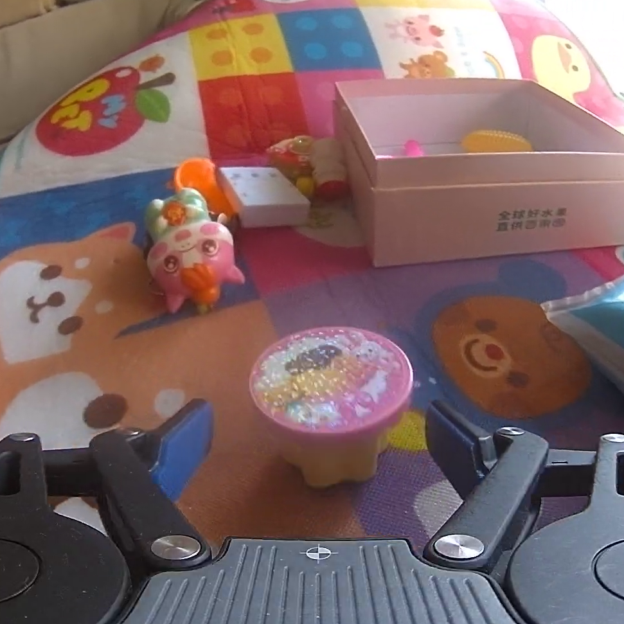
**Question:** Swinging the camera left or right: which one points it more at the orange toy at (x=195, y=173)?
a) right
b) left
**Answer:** b) left

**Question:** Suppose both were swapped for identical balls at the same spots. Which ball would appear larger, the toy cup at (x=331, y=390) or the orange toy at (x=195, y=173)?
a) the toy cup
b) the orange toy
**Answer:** a) the toy cup

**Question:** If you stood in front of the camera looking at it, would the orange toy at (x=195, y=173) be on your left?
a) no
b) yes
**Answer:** a) no

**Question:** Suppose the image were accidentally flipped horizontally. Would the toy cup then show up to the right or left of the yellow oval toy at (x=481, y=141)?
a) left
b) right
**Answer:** b) right

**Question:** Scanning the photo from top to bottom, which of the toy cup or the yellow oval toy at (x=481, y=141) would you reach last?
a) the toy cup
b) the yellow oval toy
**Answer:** a) the toy cup

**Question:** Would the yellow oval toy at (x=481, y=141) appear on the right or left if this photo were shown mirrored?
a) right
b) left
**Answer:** b) left

